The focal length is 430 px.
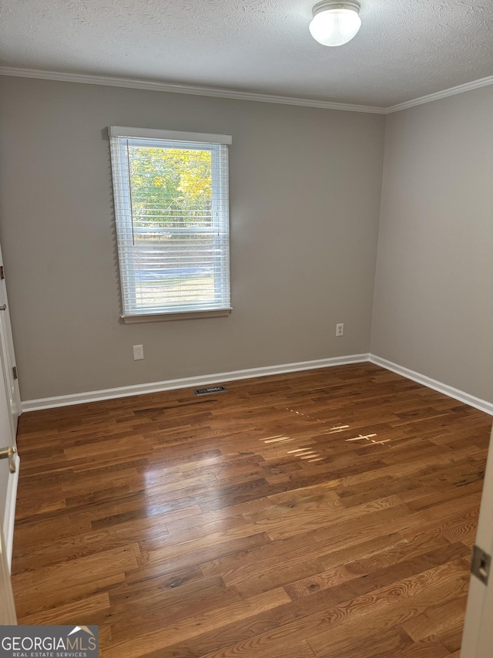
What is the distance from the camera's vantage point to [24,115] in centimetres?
296

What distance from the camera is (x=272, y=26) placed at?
2236mm

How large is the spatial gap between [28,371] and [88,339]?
1.60ft

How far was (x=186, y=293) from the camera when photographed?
143 inches

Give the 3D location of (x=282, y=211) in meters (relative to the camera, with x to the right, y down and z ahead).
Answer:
(0.32, -1.05, 3.84)

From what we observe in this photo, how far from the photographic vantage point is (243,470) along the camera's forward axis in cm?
254

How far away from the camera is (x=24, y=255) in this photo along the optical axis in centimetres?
312

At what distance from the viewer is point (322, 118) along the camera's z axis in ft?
12.5

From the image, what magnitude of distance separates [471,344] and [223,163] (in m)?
2.47

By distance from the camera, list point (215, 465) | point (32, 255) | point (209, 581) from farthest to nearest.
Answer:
point (32, 255) → point (215, 465) → point (209, 581)

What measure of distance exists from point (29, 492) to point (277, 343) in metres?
2.43

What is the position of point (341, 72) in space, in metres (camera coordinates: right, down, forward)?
(0.66, -1.77, 2.96)

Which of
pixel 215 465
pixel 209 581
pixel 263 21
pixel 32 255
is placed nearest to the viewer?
pixel 209 581

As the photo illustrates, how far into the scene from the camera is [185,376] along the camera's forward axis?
3818 mm

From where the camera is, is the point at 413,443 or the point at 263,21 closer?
the point at 263,21

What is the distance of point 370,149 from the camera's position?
4.07 metres

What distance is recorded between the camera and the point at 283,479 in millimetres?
2461

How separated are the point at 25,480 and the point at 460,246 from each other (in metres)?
3.48

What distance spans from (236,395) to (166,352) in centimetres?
71

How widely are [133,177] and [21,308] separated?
1.29 m

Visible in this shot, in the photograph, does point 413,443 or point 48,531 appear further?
point 413,443

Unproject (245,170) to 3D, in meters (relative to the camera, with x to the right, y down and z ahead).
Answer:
(-0.01, -1.34, 3.63)

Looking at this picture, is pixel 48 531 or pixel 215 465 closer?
pixel 48 531
